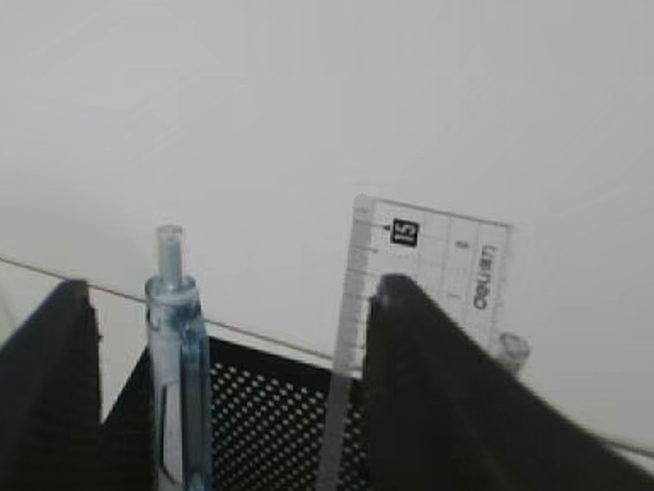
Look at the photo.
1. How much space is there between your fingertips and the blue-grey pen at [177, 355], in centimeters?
Measured at the fingertips, my distance to the blue-grey pen at [177, 355] is 5 centimeters.
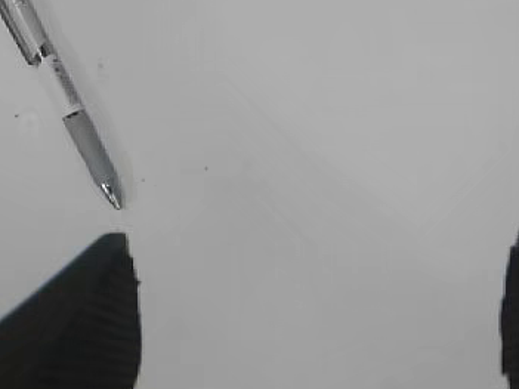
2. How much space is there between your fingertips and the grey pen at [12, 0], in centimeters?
Measured at the fingertips, my distance to the grey pen at [12, 0] is 32 centimeters.
